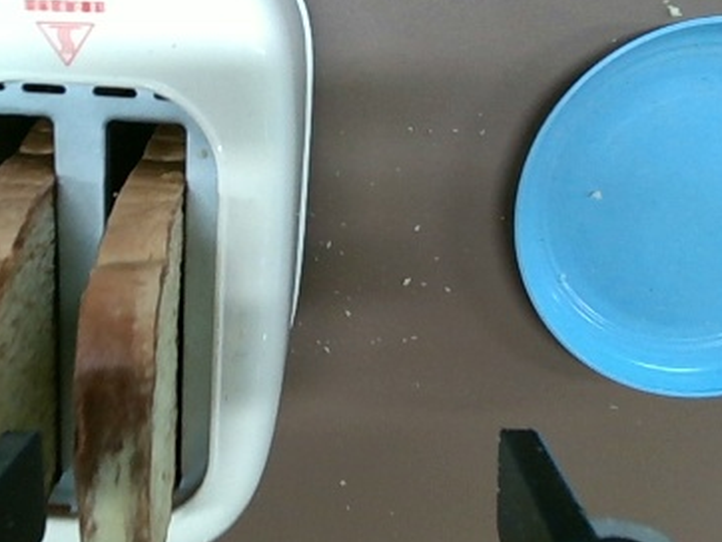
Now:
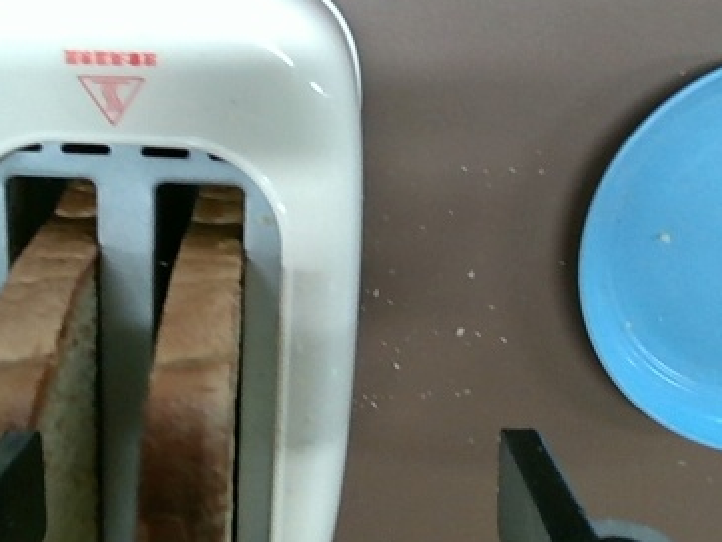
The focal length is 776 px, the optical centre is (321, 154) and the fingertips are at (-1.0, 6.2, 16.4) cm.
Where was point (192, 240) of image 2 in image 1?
[139, 171]
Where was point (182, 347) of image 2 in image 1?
[120, 251]
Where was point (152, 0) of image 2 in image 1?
out of view
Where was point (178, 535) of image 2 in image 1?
[110, 400]
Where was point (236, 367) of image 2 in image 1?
[177, 282]
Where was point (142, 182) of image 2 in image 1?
[94, 118]
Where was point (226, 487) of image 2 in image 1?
[152, 365]
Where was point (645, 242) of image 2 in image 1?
[578, 198]
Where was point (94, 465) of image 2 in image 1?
[53, 373]
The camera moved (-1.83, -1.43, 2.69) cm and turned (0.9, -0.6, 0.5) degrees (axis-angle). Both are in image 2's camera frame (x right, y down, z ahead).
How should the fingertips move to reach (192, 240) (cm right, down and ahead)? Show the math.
Match in image 1: (139, 171)
Lens distortion: small
Corrected for the turn = (139, 171) rotated by (-0.9, 0.6, -0.5) degrees = (148, 185)
Disparity in y = 185 - 240 = -55 px
Pixels from centre = 185 - 154 = 31 px
Depth = (focal length · move down - pixels from centre · move ahead) / disparity = (776 · (-1.43) - 31 · 2.69) / (-55) = (-1109.68 - 83.39) / (-55) = -1193.07 / (-55) = 21.7 cm
Right of the camera = (x - centre x) · depth / focal length = (192 - 321) · 21.7 / 776 = -3.6 cm
Down from the camera = (y - centre y) · depth / focal length = (240 - 154) · 21.7 / 776 = 2.4 cm
Offset = (right, down, depth) - fingertips = (-3.6, 2.4, 21.7) - (-1.0, 6.2, 16.4) = (-2.6, -3.8, 5.3) cm
Is that point where the fingertips would close? no
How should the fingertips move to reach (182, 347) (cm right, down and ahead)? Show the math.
Match in image 1: (120, 251)
Lens distortion: small
Corrected for the turn = (120, 251) rotated by (-0.9, 0.6, -0.5) degrees = (129, 265)
Disparity in y = 265 - 347 = -82 px
Pixels from centre = 265 - 154 = 111 px
Depth = (focal length · move down - pixels from centre · move ahead) / disparity = (776 · (-1.43) - 111 · 2.69) / (-82) = (-1109.68 - 298.59) / (-82) = -1408.27 / (-82) = 17.2 cm
Right of the camera = (x - centre x) · depth / focal length = (182 - 321) · 17.2 / 776 = -3.1 cm
Down from the camera = (y - centre y) · depth / focal length = (347 - 154) · 17.2 / 776 = 4.3 cm
Offset = (right, down, depth) - fingertips = (-3.1, 4.3, 17.2) - (-1.0, 6.2, 16.4) = (-2.1, -1.9, 0.8) cm
Is that point where the fingertips would close? no
